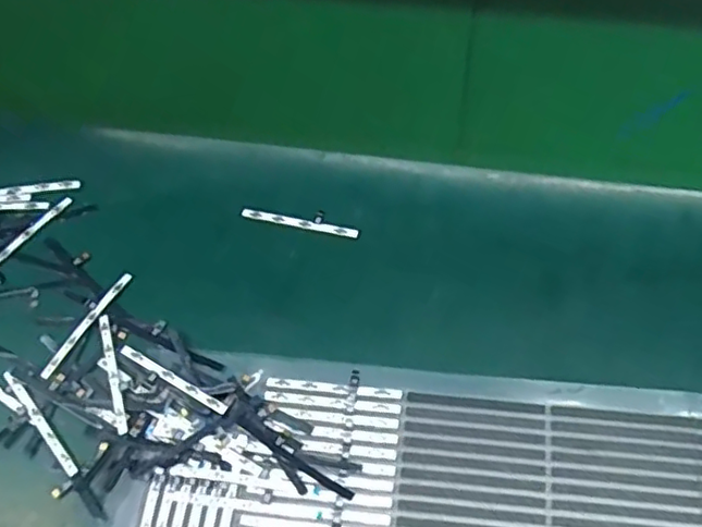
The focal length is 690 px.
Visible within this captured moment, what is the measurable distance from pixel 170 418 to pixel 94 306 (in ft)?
0.233

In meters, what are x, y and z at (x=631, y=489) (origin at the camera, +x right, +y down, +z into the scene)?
(0.115, 0.093, 0.278)

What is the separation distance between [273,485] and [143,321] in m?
0.102

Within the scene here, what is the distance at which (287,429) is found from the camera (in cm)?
29.8

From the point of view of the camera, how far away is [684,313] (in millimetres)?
316

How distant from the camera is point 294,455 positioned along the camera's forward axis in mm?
293

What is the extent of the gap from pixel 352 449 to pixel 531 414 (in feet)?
0.260

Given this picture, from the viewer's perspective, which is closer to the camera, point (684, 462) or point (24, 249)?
point (684, 462)

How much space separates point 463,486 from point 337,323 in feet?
0.299

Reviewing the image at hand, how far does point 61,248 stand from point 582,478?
269 mm

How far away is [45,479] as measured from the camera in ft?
0.976

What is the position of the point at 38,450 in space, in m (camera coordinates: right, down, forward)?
(-0.135, 0.081, 0.304)

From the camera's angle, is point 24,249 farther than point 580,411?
Yes

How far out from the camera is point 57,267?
345mm

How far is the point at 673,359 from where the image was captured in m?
0.301

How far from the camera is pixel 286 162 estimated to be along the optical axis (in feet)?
1.177

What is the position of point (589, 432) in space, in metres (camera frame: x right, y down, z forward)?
(0.102, 0.072, 0.290)

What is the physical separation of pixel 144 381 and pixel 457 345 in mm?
142

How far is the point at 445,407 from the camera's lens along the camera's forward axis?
30.1cm

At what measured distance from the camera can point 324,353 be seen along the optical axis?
1.031 ft

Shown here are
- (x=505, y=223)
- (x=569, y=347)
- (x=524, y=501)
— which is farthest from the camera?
(x=505, y=223)

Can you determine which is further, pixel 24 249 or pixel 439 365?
pixel 24 249

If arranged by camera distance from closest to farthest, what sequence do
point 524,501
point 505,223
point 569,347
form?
point 524,501 < point 569,347 < point 505,223
